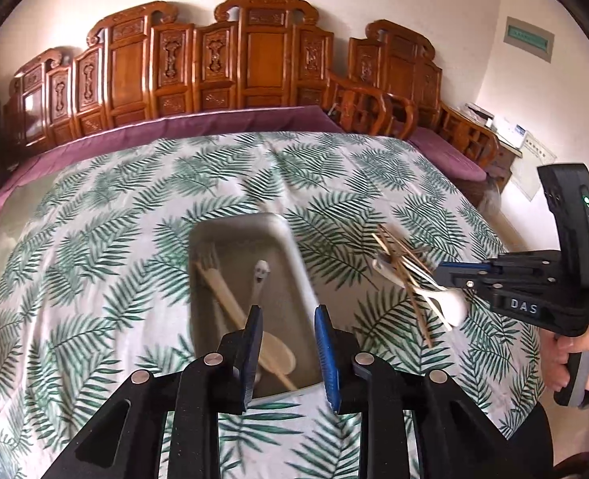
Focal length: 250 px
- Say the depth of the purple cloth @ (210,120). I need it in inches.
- Around 37.0 inches
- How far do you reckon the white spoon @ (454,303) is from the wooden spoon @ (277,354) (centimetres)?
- Around 24.9 centimetres
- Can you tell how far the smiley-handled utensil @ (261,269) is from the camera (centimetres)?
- Around 30.7 centimetres
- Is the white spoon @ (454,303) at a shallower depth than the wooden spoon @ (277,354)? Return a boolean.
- False
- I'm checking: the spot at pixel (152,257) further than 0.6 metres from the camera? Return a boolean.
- False
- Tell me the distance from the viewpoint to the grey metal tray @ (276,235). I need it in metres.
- Around 0.324 metres
